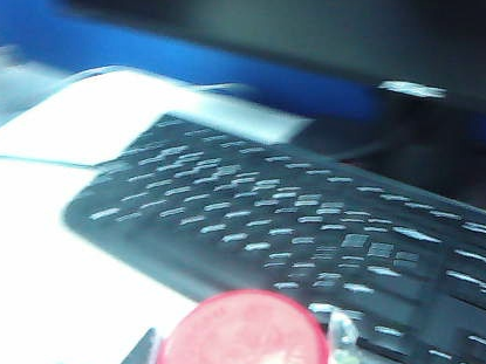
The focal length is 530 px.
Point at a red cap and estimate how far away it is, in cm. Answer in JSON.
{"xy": [247, 351], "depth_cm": 9.2}
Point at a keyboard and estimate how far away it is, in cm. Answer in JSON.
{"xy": [481, 310], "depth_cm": 33.5}
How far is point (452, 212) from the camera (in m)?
0.392
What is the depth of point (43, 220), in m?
0.437
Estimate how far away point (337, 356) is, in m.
0.089
